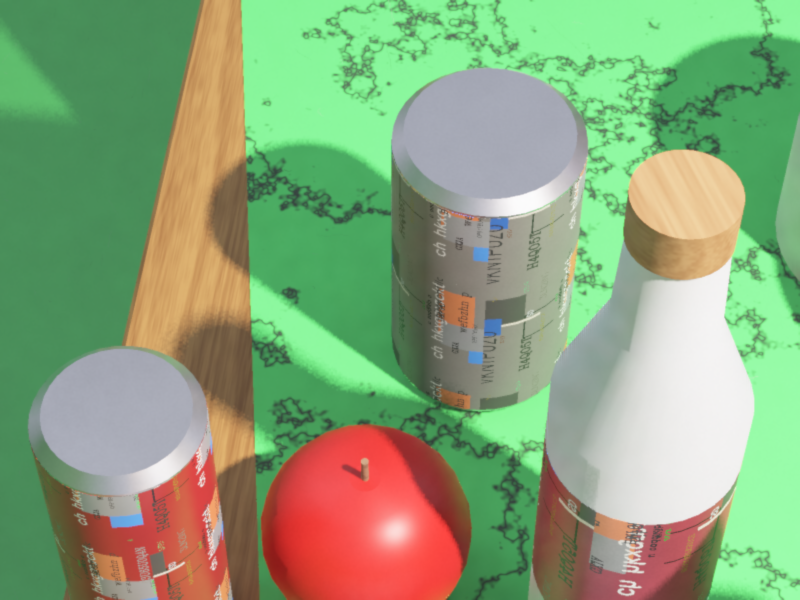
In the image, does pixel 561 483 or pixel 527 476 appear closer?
pixel 561 483

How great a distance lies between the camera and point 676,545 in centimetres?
62.8

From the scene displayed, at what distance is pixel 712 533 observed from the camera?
2.090ft

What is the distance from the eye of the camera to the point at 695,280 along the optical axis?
1.796ft

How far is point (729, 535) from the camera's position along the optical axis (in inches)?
29.37

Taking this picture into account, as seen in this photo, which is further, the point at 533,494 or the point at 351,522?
the point at 533,494

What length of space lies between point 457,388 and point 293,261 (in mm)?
97

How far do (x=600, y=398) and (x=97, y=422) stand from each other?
0.148 meters

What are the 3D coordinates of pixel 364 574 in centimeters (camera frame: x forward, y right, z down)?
(67.6, -1.1, 8.8)

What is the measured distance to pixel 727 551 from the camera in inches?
29.22

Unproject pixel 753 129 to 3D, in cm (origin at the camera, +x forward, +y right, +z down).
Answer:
(86.1, 14.5, -7.0)

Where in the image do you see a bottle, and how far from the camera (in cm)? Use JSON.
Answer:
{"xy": [649, 403], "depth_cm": 58.2}

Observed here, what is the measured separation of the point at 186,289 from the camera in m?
0.812

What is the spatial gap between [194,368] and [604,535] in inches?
8.62

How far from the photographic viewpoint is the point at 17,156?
164.8 cm

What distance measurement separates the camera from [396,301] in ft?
2.479

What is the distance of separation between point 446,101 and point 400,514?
0.459ft

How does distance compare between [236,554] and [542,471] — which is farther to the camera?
[236,554]
